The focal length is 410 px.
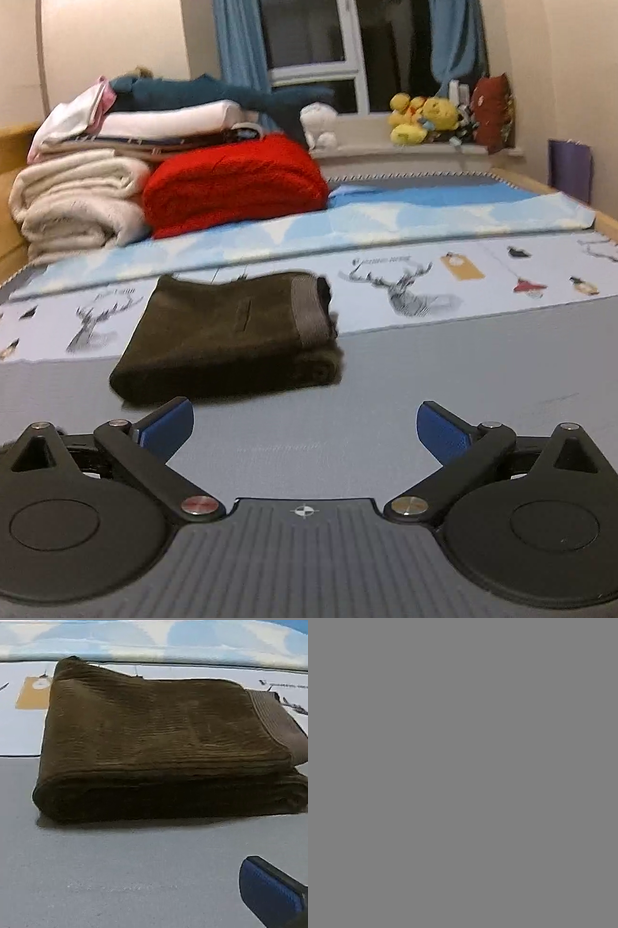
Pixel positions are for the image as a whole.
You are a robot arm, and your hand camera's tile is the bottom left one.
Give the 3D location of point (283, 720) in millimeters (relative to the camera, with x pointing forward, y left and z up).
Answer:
(464, -155, 62)

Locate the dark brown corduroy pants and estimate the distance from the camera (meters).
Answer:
[171,751], 0.414 meters

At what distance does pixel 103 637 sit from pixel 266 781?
571mm

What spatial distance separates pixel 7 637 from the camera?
81.7cm

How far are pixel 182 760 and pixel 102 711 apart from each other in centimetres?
12.5

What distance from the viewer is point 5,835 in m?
0.37

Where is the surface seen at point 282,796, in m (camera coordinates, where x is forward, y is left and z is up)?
(0.433, -0.142, -0.025)

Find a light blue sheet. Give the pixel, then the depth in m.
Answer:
[121, 642], 0.834 m

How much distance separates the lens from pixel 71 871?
34.9 cm

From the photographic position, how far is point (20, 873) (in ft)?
1.11

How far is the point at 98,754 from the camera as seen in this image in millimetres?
398

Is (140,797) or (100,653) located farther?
(100,653)

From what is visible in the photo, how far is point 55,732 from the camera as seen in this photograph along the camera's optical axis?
42.6 centimetres

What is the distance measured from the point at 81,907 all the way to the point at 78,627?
730mm

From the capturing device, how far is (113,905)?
0.33 metres

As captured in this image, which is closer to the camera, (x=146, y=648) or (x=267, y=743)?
(x=267, y=743)

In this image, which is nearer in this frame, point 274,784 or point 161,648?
point 274,784

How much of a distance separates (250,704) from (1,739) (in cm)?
32.2

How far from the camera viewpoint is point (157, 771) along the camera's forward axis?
38.8cm
